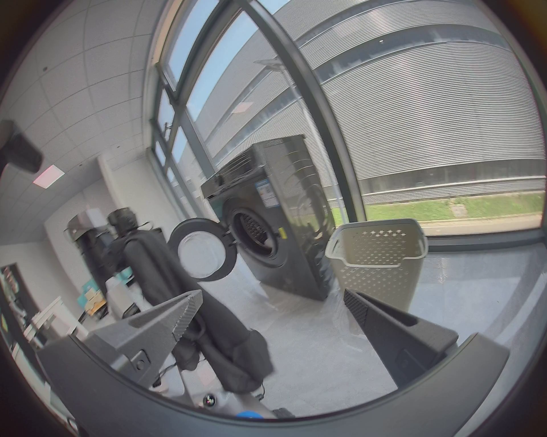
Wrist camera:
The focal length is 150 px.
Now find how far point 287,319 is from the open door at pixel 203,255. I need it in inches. Approximately 25.3in
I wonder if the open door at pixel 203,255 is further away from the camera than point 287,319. Yes
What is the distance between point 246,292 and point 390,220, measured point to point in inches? Approximately 42.2in
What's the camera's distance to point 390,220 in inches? Approximately 21.7in
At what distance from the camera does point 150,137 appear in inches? Approximately 119.8in
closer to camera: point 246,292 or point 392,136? Point 392,136
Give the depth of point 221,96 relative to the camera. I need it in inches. Approximately 42.9in
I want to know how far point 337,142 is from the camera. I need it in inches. Approximately 26.1in
